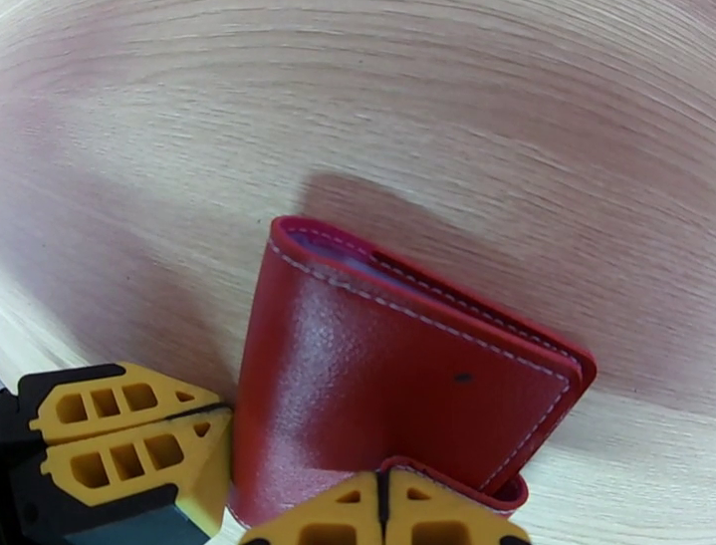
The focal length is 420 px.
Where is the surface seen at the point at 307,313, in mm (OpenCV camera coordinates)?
(-10, 8, 84)

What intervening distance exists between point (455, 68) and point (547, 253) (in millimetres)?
41

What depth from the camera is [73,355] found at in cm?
15.8

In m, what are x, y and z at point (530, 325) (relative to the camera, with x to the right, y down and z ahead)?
(0.036, 0.011, 0.083)

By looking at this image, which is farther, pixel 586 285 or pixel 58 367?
pixel 58 367

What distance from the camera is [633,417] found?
0.084 metres

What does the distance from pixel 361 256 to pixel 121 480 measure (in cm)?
8.4

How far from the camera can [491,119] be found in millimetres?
74

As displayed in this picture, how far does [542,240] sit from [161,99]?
0.100 m

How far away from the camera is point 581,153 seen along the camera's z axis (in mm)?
70

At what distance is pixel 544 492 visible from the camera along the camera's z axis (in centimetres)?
10.0

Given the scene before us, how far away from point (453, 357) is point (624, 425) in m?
0.055

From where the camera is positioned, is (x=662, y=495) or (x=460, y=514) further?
(x=662, y=495)

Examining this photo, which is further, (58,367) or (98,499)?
(58,367)

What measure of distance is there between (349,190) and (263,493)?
0.291ft

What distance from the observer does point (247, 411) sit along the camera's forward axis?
0.103 metres

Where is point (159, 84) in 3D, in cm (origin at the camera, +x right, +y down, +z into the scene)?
(-5.4, -5.1, 9.5)

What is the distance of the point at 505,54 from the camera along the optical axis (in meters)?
0.068

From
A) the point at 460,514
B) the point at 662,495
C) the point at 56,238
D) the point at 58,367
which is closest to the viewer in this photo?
the point at 460,514

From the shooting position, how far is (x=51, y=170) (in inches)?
4.83

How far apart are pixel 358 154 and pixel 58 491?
10.8cm

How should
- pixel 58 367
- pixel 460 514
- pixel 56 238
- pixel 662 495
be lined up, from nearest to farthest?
pixel 460 514 < pixel 662 495 < pixel 56 238 < pixel 58 367

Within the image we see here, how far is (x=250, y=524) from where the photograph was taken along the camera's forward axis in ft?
0.383
